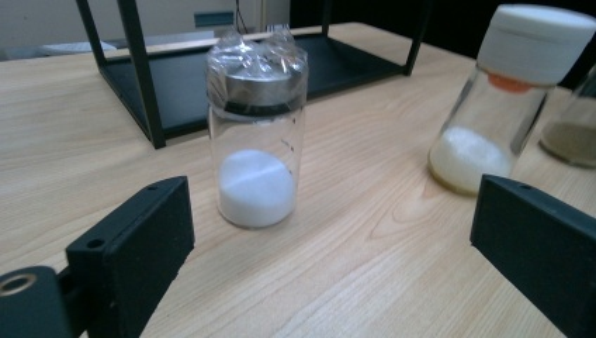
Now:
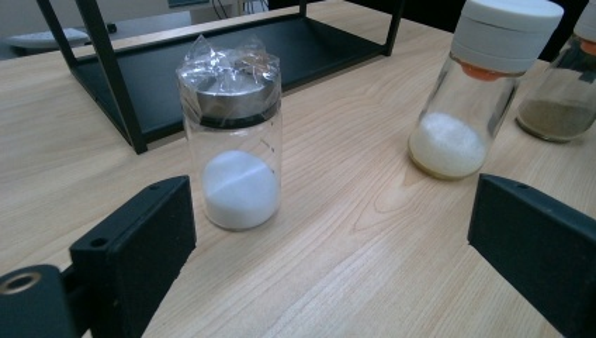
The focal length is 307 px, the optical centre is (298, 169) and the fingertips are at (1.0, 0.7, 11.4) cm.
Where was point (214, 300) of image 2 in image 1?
[221, 296]
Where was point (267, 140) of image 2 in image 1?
[288, 139]
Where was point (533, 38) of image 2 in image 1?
[566, 49]
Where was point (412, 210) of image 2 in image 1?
[432, 222]
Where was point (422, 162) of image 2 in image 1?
[442, 175]
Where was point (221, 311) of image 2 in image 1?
[228, 308]
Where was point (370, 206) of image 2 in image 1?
[388, 215]
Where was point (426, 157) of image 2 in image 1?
[447, 169]
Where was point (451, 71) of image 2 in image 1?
[477, 82]
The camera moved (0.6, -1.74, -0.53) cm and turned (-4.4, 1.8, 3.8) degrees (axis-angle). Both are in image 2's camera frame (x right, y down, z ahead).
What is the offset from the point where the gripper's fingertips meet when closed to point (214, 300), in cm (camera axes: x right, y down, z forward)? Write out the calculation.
Match in image 1: (221, 296)
Lens distortion: small
With the camera's turn undone = (221, 296) rotated by (4.4, -1.8, -3.8) degrees = (221, 275)
Parallax in y = 275 − 300 = -25 px
Pixels from centre = 275 − 169 = 106 px
Depth = (focal length × move down − pixels from centre × move ahead) / parallax = (307 × (-1.74) − 106 × (-0.53)) / (-25) = (-534.18 − (-56.18)) / (-25) = -478 / (-25) = 19.1 cm
Right of the camera = (x − centre x) × depth / focal length = (214 − 298) × 19.1 / 307 = -5.2 cm
Down from the camera = (y − centre y) × depth / focal length = (300 − 169) × 19.1 / 307 = 8.2 cm
From the fingertips = (right, down, depth) − fingertips = (-5.2, 8.2, 19.1) − (1.0, 0.7, 11.4) = (-6.2, 7.5, 7.7) cm
If I closed now, would that point be between the fingertips? no
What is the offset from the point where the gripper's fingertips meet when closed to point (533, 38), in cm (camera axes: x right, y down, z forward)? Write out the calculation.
Match in image 1: (566, 49)
Lens distortion: small
With the camera's turn undone = (566, 49) rotated by (4.4, -1.8, -3.8) degrees = (549, 7)
Parallax in y = 7 − 38 = -31 px
Pixels from centre = 7 − 169 = -162 px
Depth = (focal length × move down − pixels from centre × move ahead) / parallax = (307 × (-1.74) − (-162) × (-0.53)) / (-31) = (-534.18 − 85.86) / (-31) = -620.04 / (-31) = 20.0 cm
Right of the camera ≈ 15.5 cm
Down from the camera ≈ -8.6 cm
From the fingertips = (right, down, depth) − fingertips = (15.5, -8.6, 20.0) − (1.0, 0.7, 11.4) = (14.5, -9.3, 8.6) cm
If I closed now, would that point be between the fingertips? no
